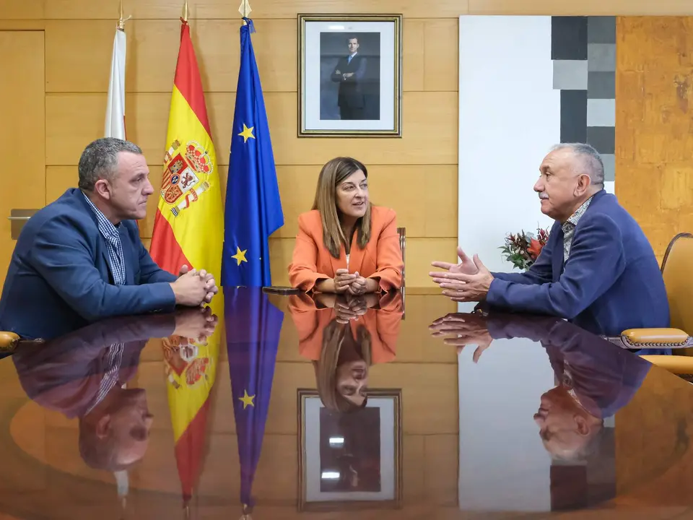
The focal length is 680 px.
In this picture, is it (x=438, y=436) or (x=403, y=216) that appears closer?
(x=438, y=436)

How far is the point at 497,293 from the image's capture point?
2.04 m

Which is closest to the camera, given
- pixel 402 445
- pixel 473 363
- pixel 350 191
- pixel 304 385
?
pixel 402 445

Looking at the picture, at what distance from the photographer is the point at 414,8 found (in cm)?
444

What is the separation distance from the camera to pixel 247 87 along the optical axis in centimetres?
424

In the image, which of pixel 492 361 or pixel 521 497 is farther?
pixel 492 361

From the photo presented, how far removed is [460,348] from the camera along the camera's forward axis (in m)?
1.39

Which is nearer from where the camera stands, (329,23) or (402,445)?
(402,445)

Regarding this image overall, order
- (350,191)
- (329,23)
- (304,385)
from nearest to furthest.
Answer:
(304,385)
(350,191)
(329,23)

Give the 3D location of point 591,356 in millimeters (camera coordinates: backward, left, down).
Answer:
(-1240, -446, 175)

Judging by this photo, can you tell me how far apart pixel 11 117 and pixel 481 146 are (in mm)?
3137

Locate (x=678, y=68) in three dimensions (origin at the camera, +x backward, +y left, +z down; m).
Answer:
(-4.45, -2.17, -1.25)

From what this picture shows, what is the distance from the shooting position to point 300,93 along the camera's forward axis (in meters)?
4.44

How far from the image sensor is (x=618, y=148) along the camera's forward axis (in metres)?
4.47

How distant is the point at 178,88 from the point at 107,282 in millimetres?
2381

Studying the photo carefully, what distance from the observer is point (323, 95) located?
4.45 meters

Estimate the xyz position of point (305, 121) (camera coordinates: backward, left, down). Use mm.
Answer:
(-4468, 268, -908)

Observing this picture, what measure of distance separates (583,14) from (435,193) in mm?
1511

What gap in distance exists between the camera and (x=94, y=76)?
449cm

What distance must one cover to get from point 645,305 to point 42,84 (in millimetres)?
4003

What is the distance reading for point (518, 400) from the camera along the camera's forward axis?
3.04ft

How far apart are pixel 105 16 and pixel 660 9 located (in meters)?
3.64

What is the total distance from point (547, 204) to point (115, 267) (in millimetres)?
1526
